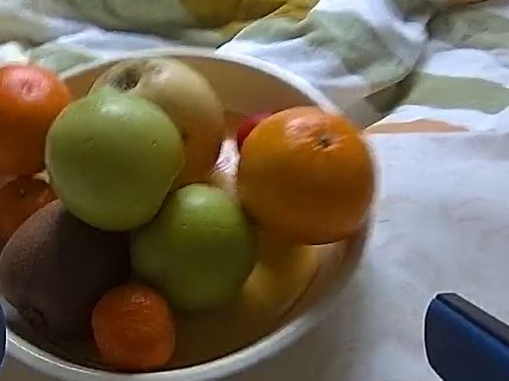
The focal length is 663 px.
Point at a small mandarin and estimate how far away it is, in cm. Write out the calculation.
Pixel: (134, 326)
Endpoints: (124, 284), (142, 371)
Apparent span = √((142 - 124)² + (371 - 284)²) = 89 px
Physical span ≈ 3.5 cm
Depth = focal length × physical span / apparent span = 663 × 3.5 / 89 = 26.1 cm
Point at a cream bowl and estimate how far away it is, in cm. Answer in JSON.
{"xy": [289, 323], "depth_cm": 24.6}
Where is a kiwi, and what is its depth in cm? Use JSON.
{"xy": [59, 271], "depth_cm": 25.8}
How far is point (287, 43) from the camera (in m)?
0.607
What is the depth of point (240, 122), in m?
0.332
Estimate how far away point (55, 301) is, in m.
0.256
